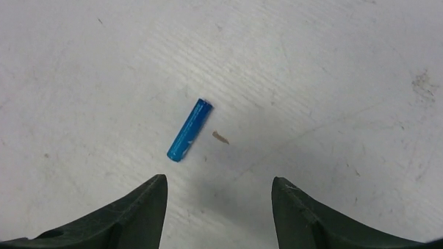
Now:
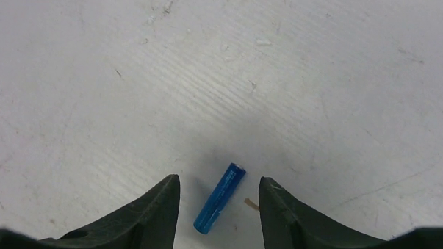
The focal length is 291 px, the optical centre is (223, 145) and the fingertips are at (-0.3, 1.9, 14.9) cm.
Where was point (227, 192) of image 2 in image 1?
[195, 124]
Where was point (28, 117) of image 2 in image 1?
[23, 63]
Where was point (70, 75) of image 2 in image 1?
[58, 24]
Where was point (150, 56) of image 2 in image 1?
[128, 5]
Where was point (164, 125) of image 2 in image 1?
[141, 67]
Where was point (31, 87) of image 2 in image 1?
[25, 35]
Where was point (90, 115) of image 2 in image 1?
[76, 60]
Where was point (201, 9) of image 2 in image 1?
out of view
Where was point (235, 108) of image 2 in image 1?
[203, 50]
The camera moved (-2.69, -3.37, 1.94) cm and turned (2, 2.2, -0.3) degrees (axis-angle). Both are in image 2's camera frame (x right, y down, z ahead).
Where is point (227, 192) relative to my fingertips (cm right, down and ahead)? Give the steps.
In image 1: (195, 124)
Lens distortion: small
With the camera's turn undone = (195, 124) rotated by (-2, -2.2, 0.3) degrees = (184, 134)
Parallax in y = 134 - 192 = -58 px
Pixels from centre = 134 - 145 = -11 px
Depth = (focal length * move down - pixels from centre * move ahead) / parallax = (291 * (-3.37) - (-11) * 1.94) / (-58) = (-980.67 - (-21.34)) / (-58) = -959.33 / (-58) = 16.5 cm
Right of the camera = (x - centre x) * depth / focal length = (227 - 223) * 16.5 / 291 = 0.2 cm
Down from the camera = (y - centre y) * depth / focal length = (192 - 145) * 16.5 / 291 = 2.7 cm
Offset = (right, down, depth) - fingertips = (0.2, 2.7, 16.5) - (-0.3, 1.9, 14.9) = (0.5, 0.8, 1.6) cm
Would closing now pinch that exact spot? maybe
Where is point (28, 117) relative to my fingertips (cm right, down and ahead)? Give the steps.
In image 1: (23, 63)
Lens distortion: small
With the camera's turn undone = (23, 63) rotated by (-2, -2.2, 0.3) degrees = (9, 71)
Parallax in y = 71 - 117 = -46 px
Pixels from centre = 71 - 145 = -74 px
Depth = (focal length * move down - pixels from centre * move ahead) / parallax = (291 * (-3.37) - (-74) * 1.94) / (-46) = (-980.67 - (-143.56)) / (-46) = -837.11 / (-46) = 18.2 cm
Right of the camera: about -12.4 cm
Down from the camera: about -1.8 cm
Offset = (right, down, depth) - fingertips = (-12.4, -1.8, 18.2) - (-0.3, 1.9, 14.9) = (-12.1, -3.7, 3.3) cm
Would closing now pinch that exact spot? no
